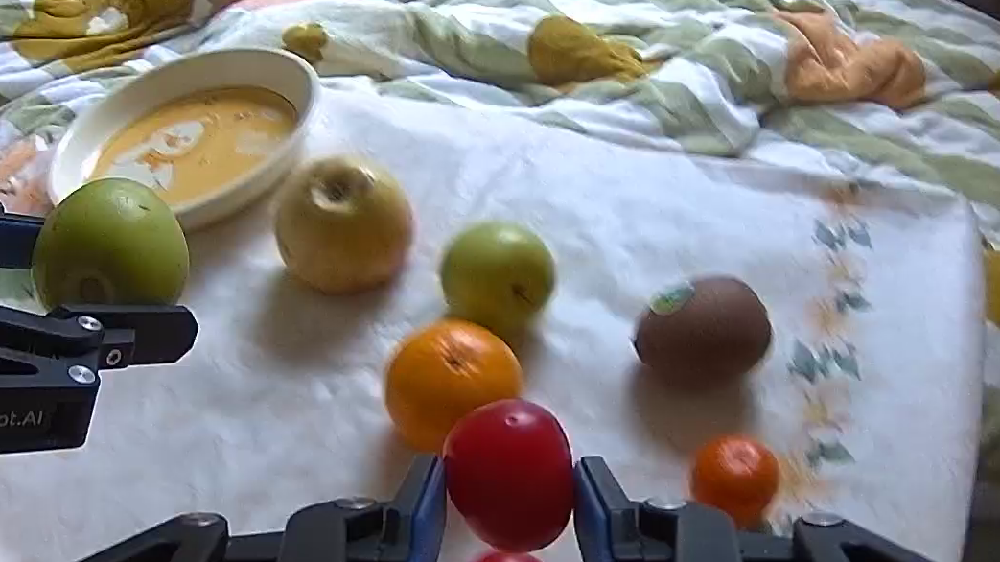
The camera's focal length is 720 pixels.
To place the yellow apple at x=343, y=227 at the kiwi, would a person move it down or up in the picture? down
Looking at this image, is the small green apple at x=497, y=277 placed to the right or the left of the kiwi? left
Tell me which way the yellow apple at x=343, y=227 should move sideways to be centred in the frame. right
Compared with 100 mm, is the yellow apple at x=343, y=227 narrower? Answer yes or no. Yes
With fingers that open to 130 mm, is the kiwi too wide for the gripper to close around it? Answer yes or no. No
